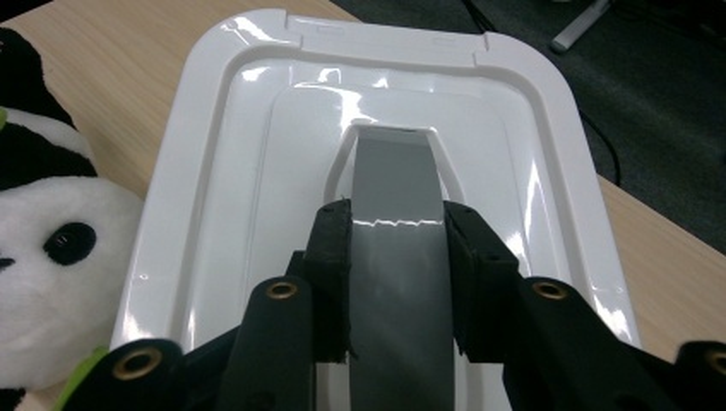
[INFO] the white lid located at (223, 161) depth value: 0.160 m.
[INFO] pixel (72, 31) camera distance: 0.397 m.
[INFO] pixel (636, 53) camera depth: 1.583 m.
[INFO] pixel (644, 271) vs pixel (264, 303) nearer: Pixel (264, 303).
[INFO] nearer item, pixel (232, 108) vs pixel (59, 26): Pixel (232, 108).
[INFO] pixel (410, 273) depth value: 0.091 m.
